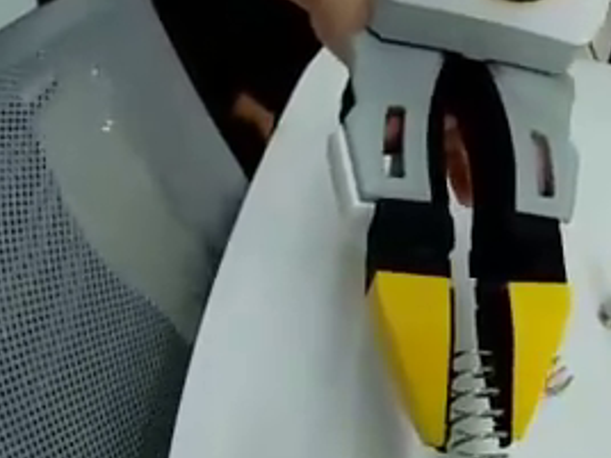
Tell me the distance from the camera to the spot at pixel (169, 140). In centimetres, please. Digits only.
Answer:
28.4
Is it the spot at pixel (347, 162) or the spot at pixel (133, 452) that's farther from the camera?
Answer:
spot at pixel (133, 452)
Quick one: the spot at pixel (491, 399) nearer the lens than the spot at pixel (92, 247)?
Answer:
Yes
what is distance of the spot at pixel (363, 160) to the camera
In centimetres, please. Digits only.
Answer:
13.9
